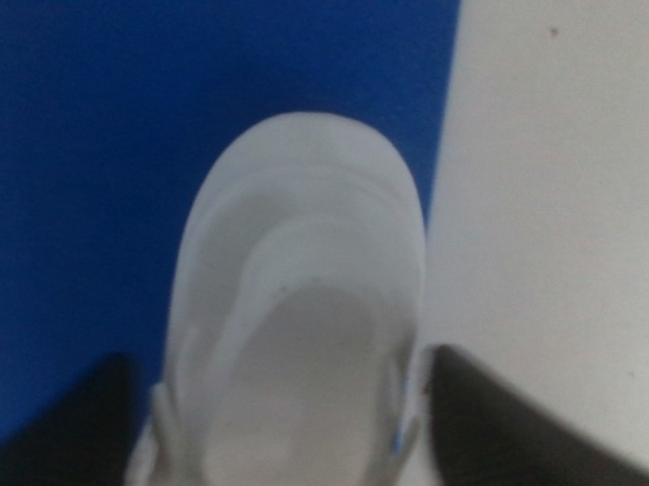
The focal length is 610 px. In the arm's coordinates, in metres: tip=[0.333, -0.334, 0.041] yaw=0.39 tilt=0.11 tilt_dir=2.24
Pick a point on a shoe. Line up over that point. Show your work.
Shoe: at (299, 257)
Spot straight below the gripper: (285, 392)
Offset right in the image ~ 0.003 m
Offset up in the image ~ 0.027 m
Image right, in the arm's axes = (cos(yaw), sin(yaw)) = (cos(0.39), sin(0.39)) = (0.925, 0.380)
Image up, in the arm's axes = (-sin(yaw), cos(yaw)) = (-0.380, 0.925)
Move = offset right * image right + offset up * image up = 0.003 * (0.925, 0.380) + 0.027 * (-0.380, 0.925) = (-0.007, 0.026) m
New position = tip + move = (0.333, -0.334) + (-0.007, 0.026) = (0.326, -0.308) m
Distance to move = sqrt((-0.007)**2 + 0.026**2) = 0.027 m
Lined up already (within 0.02 m)? 0.027 >= 0.02, so no
